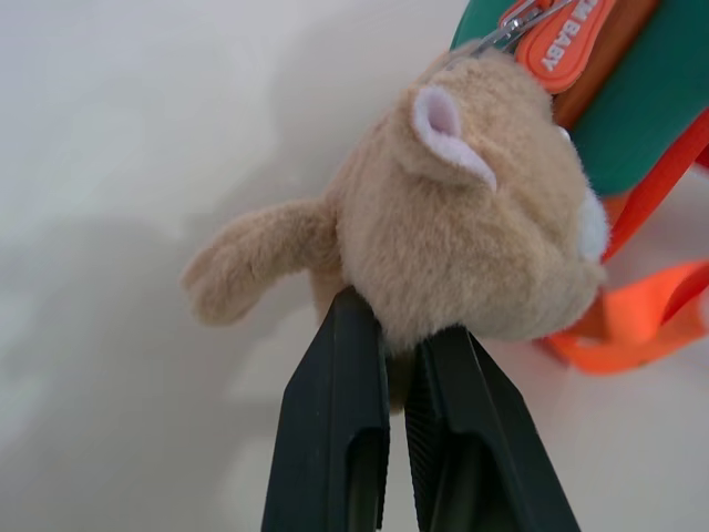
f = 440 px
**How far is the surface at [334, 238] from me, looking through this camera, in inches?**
approximately 3.7 inches

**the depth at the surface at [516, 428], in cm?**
approximately 6.3 centimetres

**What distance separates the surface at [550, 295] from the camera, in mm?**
approximately 80 millimetres

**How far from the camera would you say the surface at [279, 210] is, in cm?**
approximately 9.8 centimetres

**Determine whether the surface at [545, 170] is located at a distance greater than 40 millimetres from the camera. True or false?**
true

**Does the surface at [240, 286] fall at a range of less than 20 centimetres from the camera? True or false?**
true

